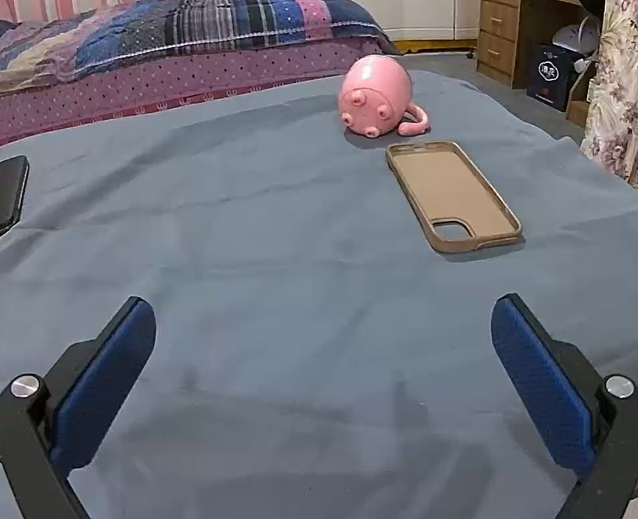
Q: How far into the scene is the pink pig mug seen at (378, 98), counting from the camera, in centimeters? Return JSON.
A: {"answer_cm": 38.9}
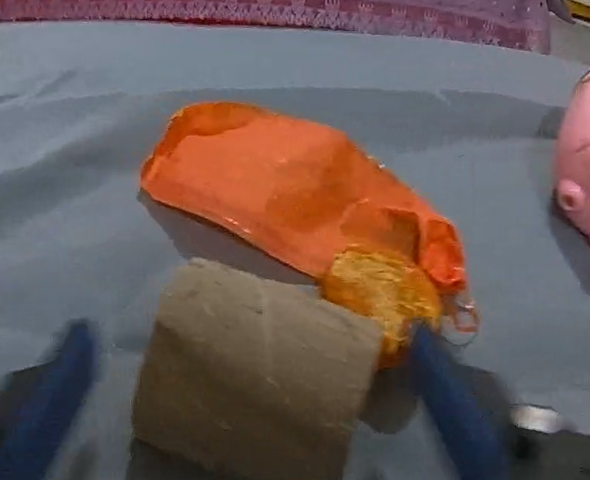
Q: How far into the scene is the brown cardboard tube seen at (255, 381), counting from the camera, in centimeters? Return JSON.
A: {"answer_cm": 11.0}
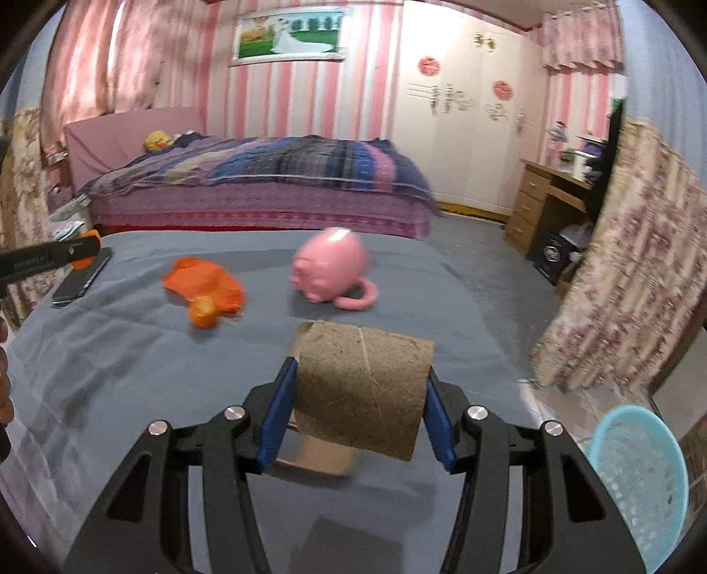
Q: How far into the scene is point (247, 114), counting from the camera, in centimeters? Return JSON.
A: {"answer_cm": 248.7}
